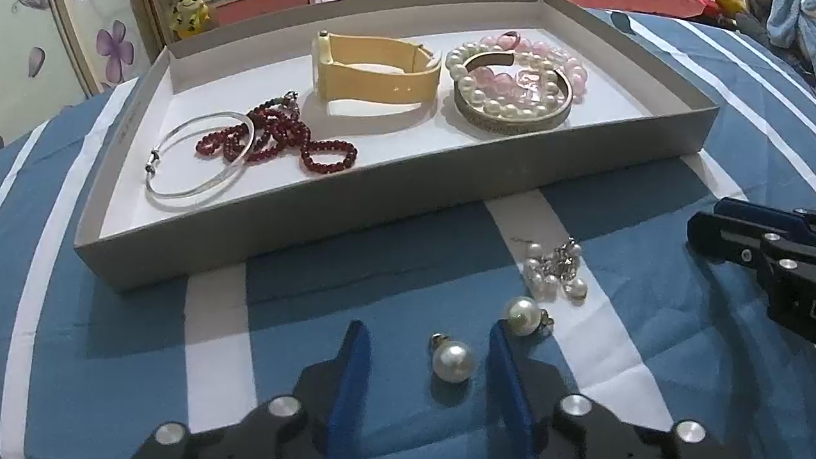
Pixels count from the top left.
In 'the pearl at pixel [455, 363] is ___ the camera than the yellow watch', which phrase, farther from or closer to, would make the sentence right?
Closer to

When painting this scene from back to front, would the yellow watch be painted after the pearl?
No

